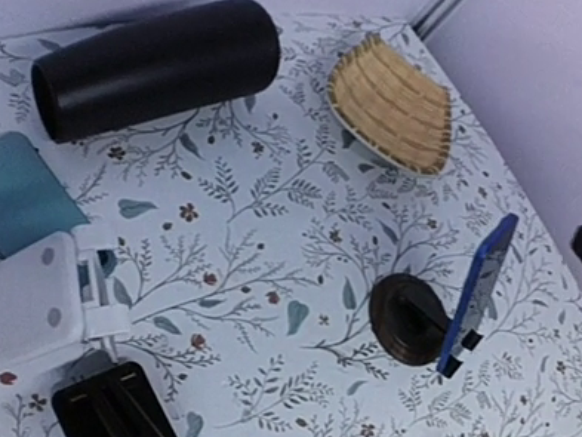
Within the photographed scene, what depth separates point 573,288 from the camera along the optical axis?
2.088 feet

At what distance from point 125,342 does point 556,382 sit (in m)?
0.490

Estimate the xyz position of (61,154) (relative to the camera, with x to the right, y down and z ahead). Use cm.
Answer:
(-19.0, -5.5, 39.0)

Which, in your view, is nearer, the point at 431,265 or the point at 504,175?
the point at 431,265

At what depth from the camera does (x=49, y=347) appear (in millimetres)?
249

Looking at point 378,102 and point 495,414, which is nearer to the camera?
point 495,414

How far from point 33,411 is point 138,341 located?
9.2 cm

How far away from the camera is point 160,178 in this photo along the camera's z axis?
422mm

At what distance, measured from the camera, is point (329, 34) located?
64.0 centimetres

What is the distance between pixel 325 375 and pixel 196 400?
0.370ft

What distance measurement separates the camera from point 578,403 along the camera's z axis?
531 millimetres

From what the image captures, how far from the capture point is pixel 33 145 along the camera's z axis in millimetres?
374

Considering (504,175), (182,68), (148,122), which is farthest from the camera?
(504,175)

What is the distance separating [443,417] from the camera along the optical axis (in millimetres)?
433

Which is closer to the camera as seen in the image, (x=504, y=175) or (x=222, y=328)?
(x=222, y=328)

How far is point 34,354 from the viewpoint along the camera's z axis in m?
0.253

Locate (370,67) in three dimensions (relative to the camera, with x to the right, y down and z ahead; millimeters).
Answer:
(97, -190, 609)

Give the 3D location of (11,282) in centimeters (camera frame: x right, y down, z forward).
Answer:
(-16.6, 3.4, 26.7)

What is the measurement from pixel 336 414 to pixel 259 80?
302mm

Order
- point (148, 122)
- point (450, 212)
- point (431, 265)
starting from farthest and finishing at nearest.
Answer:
point (450, 212), point (431, 265), point (148, 122)

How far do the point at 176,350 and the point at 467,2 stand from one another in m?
0.678

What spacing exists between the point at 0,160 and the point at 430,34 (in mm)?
684

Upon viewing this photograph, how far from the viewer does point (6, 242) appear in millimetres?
329
